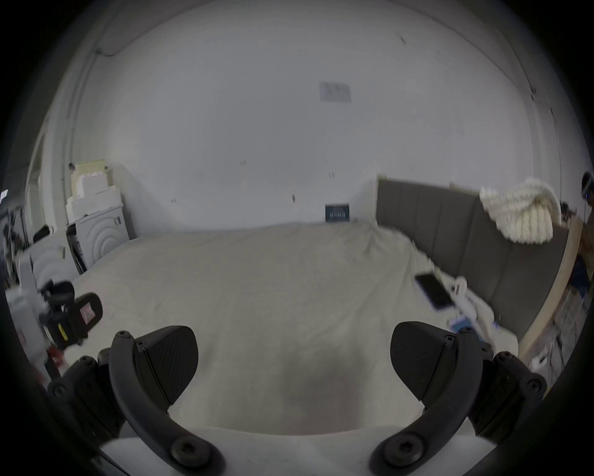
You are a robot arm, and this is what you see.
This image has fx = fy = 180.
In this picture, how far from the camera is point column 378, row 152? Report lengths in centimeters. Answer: about 109.1 cm
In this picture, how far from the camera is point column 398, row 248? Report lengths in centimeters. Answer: about 69.1 cm
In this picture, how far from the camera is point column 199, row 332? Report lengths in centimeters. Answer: about 36.5 cm
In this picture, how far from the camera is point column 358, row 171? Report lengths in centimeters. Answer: about 114.5 cm
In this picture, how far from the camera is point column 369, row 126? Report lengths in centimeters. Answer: about 102.8 cm
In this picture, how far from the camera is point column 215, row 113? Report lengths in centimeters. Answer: about 98.1 cm
